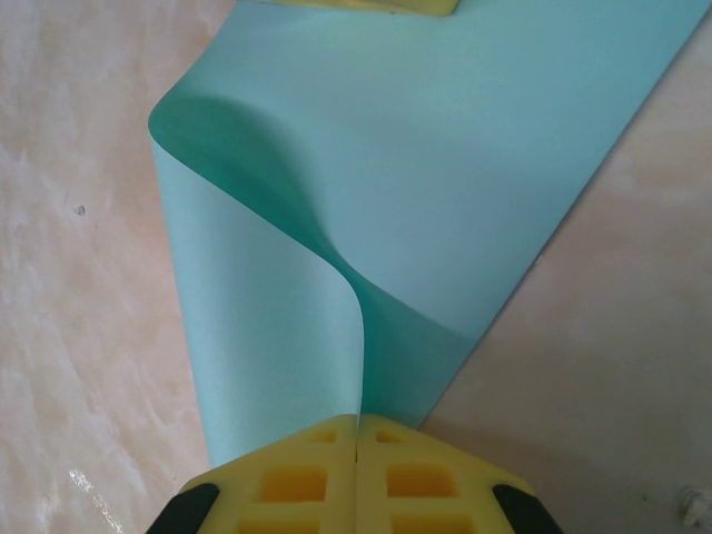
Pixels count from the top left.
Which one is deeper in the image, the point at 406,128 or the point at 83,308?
The point at 83,308 is farther.
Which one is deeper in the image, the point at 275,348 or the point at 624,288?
The point at 275,348 is farther.
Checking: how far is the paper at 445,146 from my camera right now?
The camera is 8.6 cm from the paper at 445,146.
